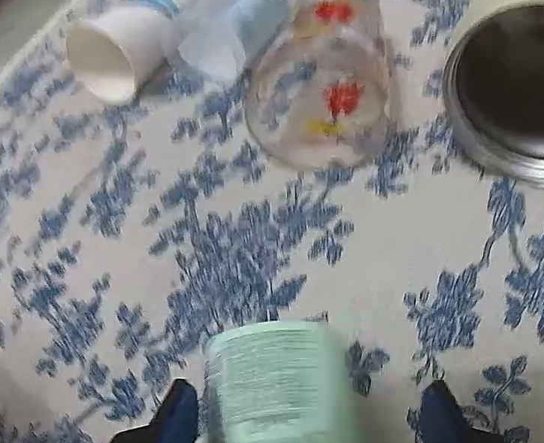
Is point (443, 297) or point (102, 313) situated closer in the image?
point (443, 297)

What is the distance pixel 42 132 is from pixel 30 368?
20.6cm

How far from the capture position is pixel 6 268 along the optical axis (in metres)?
0.261

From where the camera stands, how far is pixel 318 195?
0.218 m

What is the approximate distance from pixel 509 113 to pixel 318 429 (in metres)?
0.164

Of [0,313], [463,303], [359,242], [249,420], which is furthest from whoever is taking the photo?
[0,313]

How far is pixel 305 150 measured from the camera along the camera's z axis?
0.234 meters

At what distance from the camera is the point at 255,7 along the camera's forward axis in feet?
0.883

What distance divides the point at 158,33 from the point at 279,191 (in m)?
0.166

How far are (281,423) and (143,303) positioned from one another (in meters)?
0.118

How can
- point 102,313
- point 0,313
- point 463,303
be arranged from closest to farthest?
point 463,303 → point 102,313 → point 0,313

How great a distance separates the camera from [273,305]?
19.1cm

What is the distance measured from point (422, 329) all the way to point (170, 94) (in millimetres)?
232

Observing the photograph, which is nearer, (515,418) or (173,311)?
(515,418)

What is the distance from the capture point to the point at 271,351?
5.13 inches

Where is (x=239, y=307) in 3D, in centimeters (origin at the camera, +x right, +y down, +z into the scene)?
(-1.4, 3.7, 19.6)

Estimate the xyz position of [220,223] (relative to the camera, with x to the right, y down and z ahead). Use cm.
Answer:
(-2.5, 0.1, 22.5)

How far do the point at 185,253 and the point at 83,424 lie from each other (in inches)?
3.73

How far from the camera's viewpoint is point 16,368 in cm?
21.5

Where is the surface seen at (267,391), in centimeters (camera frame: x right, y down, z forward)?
(-0.2, 4.6, 12.2)

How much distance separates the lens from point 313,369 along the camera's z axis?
12.8cm

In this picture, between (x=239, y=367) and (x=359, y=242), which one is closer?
(x=239, y=367)

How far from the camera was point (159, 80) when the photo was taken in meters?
0.325
